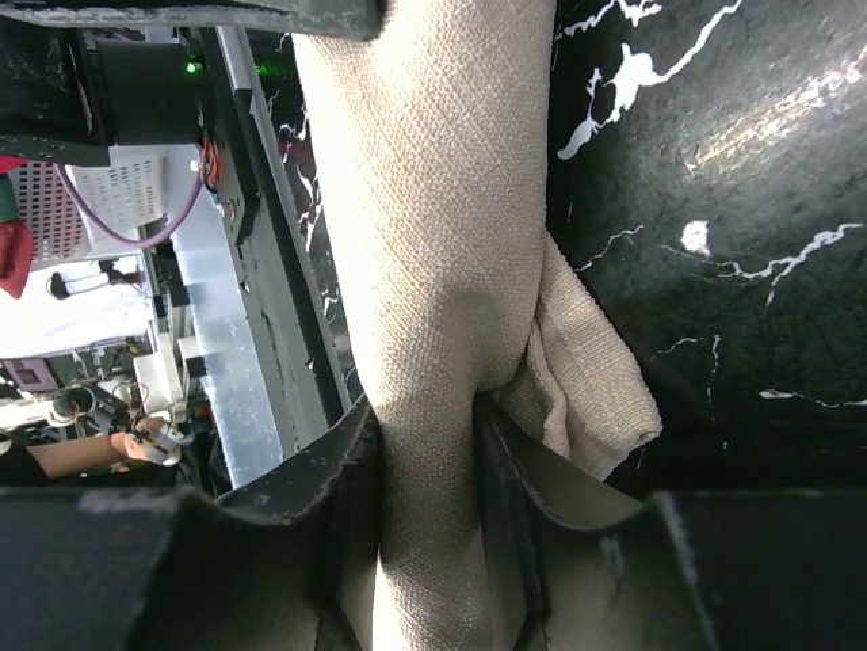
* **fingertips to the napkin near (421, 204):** 65 mm
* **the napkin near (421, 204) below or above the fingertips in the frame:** above
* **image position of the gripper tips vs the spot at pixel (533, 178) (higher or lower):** lower
